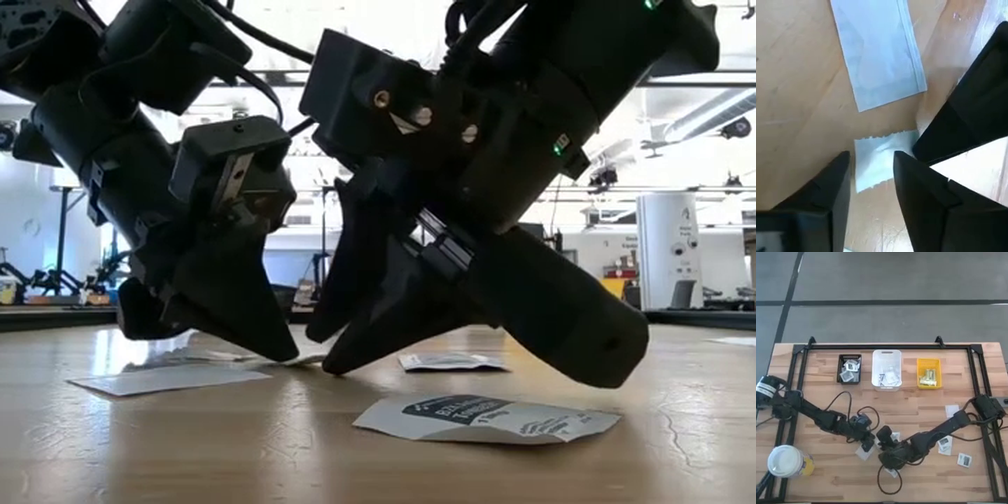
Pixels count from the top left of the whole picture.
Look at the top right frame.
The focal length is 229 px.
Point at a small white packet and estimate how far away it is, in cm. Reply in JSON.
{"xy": [878, 157], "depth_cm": 12.2}
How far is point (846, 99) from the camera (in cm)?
11.2
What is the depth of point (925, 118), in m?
0.15
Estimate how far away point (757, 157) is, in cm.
8.6
